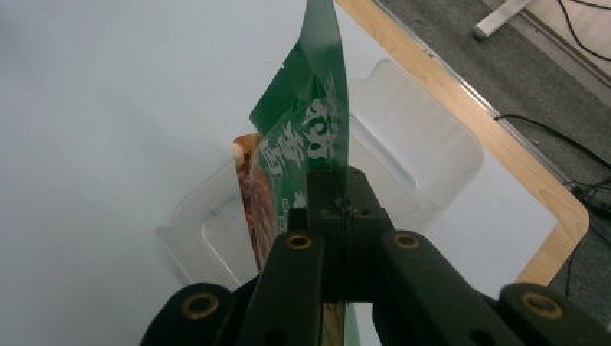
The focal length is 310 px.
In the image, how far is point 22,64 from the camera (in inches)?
12.70

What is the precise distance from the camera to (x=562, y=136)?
116.4cm

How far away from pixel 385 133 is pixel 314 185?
0.26 meters

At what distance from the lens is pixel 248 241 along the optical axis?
0.990 feet

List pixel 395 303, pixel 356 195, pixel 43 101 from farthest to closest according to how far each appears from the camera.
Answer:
pixel 43 101, pixel 356 195, pixel 395 303

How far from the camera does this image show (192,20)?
1.197 ft

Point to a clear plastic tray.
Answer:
(404, 169)

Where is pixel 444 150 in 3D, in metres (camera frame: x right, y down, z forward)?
(0.135, -0.021, 0.301)

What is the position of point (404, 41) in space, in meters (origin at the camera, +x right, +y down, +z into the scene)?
(0.132, -0.175, 0.415)

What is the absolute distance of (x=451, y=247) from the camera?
0.33 metres

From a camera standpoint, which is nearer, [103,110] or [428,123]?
[428,123]

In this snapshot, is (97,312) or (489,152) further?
(489,152)

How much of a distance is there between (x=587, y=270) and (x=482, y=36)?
2.991 feet

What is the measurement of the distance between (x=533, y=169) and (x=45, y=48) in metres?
0.58

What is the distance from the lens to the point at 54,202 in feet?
0.95

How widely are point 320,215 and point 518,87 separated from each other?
4.658ft

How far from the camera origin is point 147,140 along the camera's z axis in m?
0.32

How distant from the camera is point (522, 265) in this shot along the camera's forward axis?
1.096 ft
